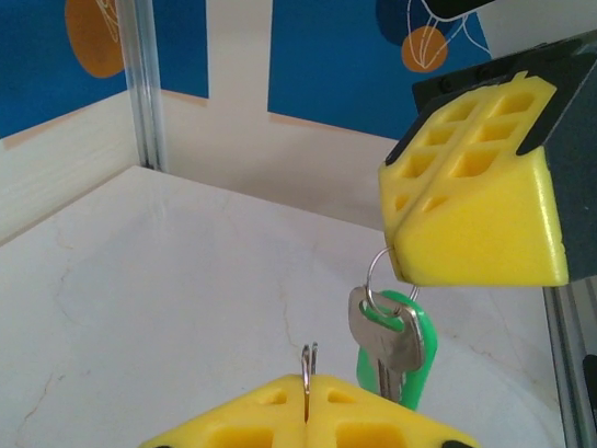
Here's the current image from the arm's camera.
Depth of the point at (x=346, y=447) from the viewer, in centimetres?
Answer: 7.0 centimetres.
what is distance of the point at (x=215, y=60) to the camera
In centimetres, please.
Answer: 71.1 centimetres or so.
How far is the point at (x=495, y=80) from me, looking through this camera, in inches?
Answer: 5.6 inches.
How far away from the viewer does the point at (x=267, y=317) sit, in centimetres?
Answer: 50.7 centimetres, roughly.
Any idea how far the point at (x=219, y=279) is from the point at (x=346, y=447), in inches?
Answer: They're about 19.7 inches apart.
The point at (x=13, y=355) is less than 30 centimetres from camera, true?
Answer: no
